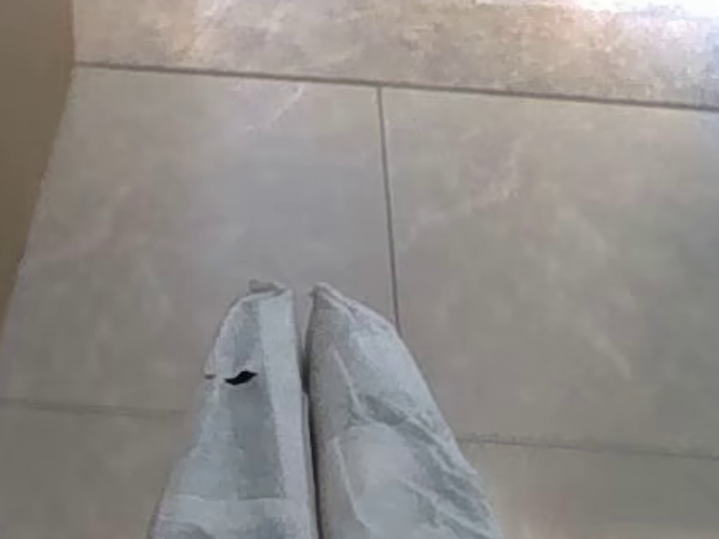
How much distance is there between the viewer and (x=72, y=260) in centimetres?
116.4

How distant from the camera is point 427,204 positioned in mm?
1326

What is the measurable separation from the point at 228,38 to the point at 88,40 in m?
0.19

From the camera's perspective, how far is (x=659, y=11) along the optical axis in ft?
5.79

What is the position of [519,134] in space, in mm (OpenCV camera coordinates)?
(192, -166, 1466)

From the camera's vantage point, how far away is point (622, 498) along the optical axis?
3.349 feet

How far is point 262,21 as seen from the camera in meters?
1.61

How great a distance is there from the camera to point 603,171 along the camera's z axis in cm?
142.0

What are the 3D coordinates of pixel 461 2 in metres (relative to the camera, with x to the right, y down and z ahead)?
(0.139, -0.389, 1.720)

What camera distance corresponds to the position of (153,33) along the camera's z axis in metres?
1.55

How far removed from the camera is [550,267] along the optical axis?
1.26 metres

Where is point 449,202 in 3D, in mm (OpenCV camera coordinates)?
(97, -75, 1332)

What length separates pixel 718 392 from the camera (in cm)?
114.5
